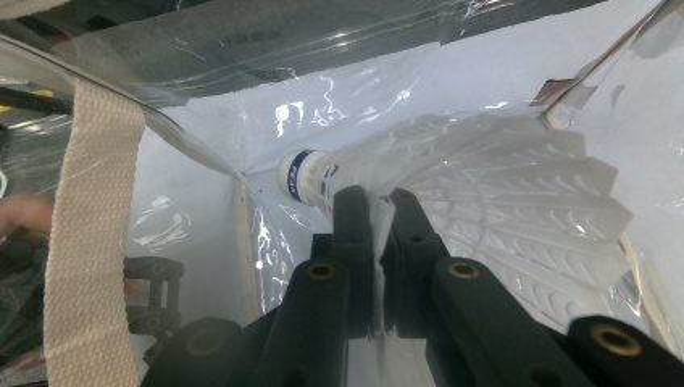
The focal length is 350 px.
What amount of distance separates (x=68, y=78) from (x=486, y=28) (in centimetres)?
31.2

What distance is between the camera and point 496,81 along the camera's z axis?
0.933 feet

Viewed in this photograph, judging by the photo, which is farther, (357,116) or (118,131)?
(357,116)

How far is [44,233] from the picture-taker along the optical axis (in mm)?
156

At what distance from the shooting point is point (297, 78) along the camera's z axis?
0.304 metres

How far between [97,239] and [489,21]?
0.331 m

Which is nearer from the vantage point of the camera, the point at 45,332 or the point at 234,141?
the point at 45,332

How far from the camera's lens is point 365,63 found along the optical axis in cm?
30.4

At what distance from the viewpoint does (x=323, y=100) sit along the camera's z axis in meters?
0.294

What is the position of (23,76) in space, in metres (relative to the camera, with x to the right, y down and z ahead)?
(-0.079, -0.029, 0.087)

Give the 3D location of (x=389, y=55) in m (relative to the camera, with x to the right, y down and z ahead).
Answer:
(0.042, -0.120, 0.305)

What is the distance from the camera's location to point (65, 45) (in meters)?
0.093

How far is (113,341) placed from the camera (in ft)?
0.405

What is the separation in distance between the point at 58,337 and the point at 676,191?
1.138 ft

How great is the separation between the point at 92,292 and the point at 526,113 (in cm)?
28.9

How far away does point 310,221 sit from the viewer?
0.837ft
